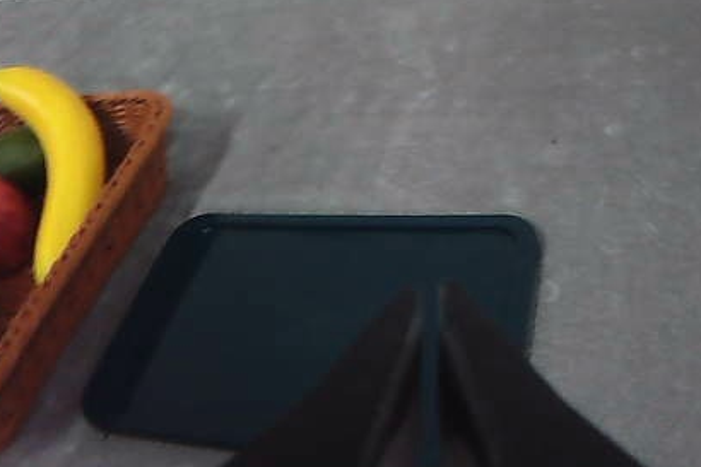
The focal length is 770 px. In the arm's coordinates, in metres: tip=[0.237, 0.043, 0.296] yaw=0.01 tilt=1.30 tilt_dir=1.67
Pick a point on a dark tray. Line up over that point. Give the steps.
Dark tray: pixel (320, 317)
Where the gripper would land: below the image
Error right in the image ≈ -0.145 m
Error up in the image ≈ 0.225 m
Image right, in the arm's axes = (cos(yaw), sin(yaw)) = (cos(0.01), sin(0.01)) = (1.000, 0.010)
Image up, in the arm's axes = (-sin(yaw), cos(yaw)) = (-0.010, 1.000)
Move = error right · image right + error up · image up = -0.145 · (1.000, 0.010) + 0.225 · (-0.010, 1.000) = (-0.147, 0.224) m
Goal = tip + move = (0.237, 0.043) + (-0.147, 0.224) = (0.090, 0.267) m
Distance to move = √((-0.147)² + 0.224²) = 0.268 m
Lined up before moving (within 0.02 m)? 0.268 ≥ 0.02, so no
